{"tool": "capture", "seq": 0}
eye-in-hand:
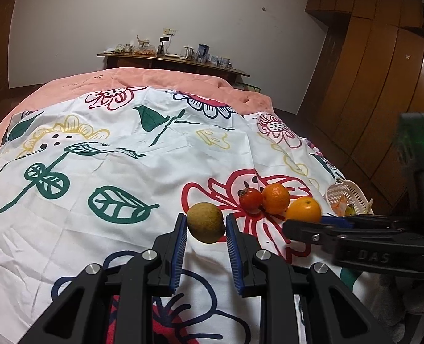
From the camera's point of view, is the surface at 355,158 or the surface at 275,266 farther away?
the surface at 355,158
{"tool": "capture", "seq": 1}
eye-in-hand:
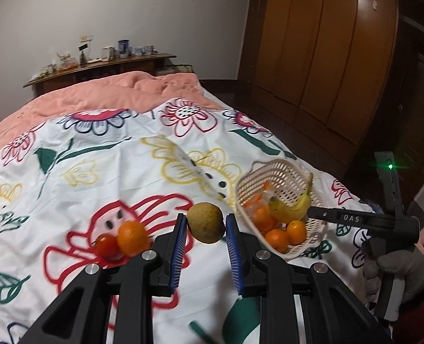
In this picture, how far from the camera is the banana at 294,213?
30.5 centimetres
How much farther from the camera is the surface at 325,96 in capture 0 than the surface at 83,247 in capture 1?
180.0 centimetres
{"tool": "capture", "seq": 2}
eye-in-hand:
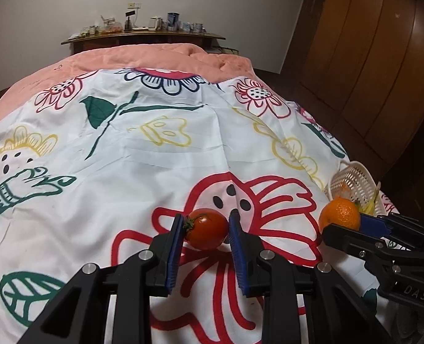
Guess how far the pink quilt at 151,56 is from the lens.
64.4 centimetres
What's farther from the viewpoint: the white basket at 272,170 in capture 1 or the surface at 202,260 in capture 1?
the white basket at 272,170 in capture 1
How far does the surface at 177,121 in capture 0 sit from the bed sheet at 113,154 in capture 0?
20.9 centimetres
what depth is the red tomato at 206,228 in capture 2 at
11.2 centimetres
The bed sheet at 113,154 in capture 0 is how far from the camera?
18.9 centimetres
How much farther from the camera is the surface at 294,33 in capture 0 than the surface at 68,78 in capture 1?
76.8 centimetres
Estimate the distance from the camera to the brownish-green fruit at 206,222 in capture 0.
11.3 centimetres
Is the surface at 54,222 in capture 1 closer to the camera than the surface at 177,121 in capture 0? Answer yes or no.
yes
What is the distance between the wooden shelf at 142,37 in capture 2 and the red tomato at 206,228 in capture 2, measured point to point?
240.2 centimetres
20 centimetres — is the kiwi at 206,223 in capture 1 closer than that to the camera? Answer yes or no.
yes
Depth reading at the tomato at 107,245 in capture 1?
16.9 centimetres
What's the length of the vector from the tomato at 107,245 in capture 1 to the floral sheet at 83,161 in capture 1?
17.0 centimetres
